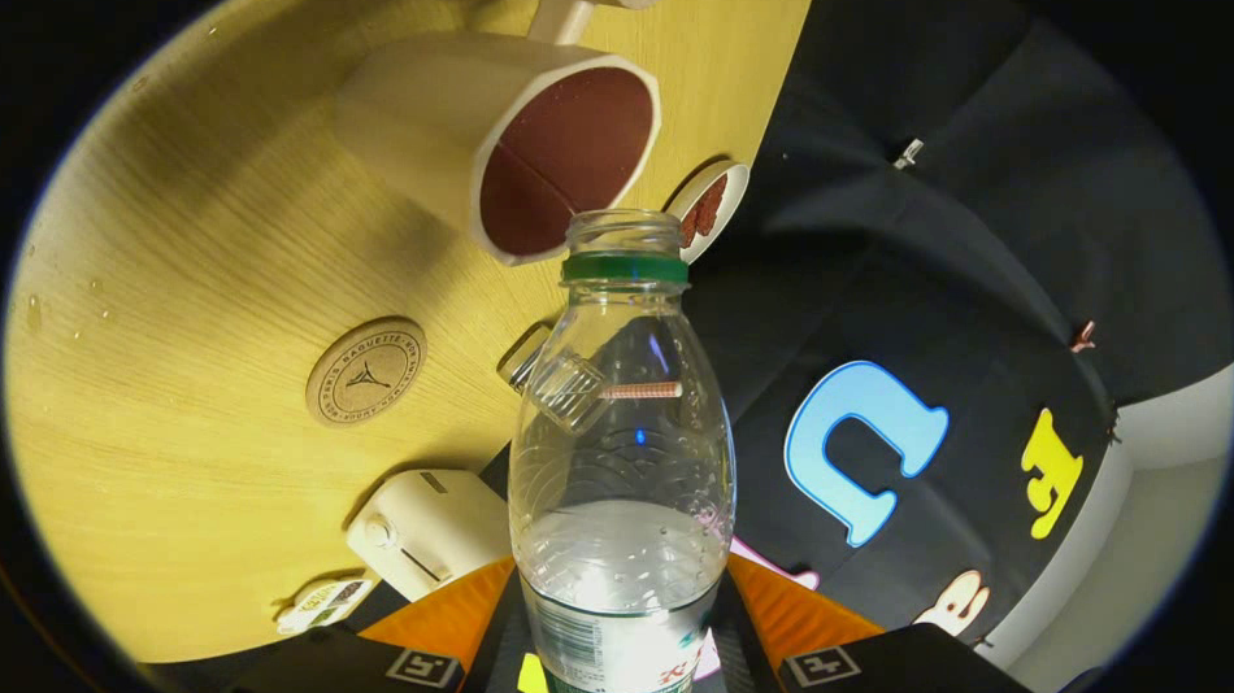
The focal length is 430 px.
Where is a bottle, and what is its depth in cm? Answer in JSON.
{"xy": [622, 453], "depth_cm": 9.2}
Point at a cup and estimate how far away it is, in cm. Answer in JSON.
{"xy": [502, 126], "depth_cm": 6.5}
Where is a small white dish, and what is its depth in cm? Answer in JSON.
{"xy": [721, 168], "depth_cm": 47.6}
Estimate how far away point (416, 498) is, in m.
0.317
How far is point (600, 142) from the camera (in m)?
0.118
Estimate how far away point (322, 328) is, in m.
0.175
